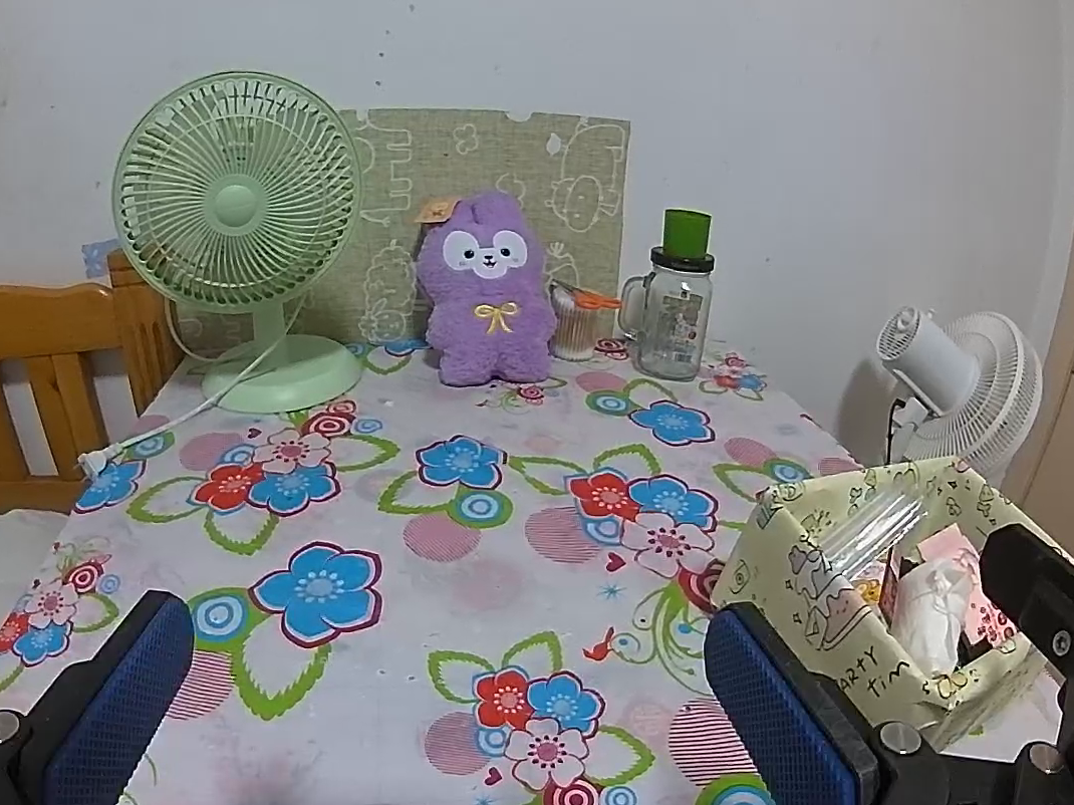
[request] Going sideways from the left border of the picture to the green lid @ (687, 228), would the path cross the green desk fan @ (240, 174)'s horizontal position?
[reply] Yes.
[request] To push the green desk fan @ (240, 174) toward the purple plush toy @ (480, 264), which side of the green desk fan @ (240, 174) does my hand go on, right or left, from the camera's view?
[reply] Left.
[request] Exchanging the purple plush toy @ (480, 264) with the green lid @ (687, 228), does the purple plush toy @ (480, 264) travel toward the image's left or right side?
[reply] Right.
